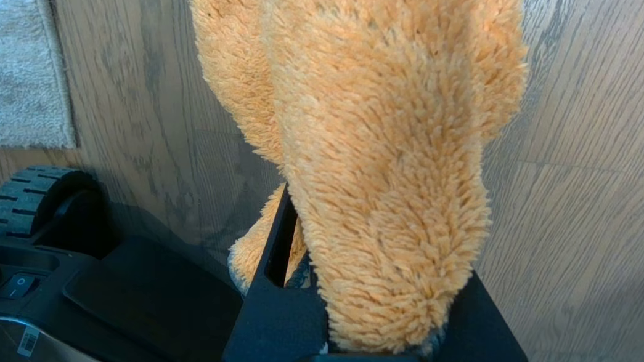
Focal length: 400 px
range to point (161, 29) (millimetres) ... 407
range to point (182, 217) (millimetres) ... 518
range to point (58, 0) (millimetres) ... 401
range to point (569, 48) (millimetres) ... 375
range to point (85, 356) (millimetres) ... 324
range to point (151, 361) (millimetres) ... 367
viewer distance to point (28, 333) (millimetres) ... 314
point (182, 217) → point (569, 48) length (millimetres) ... 479
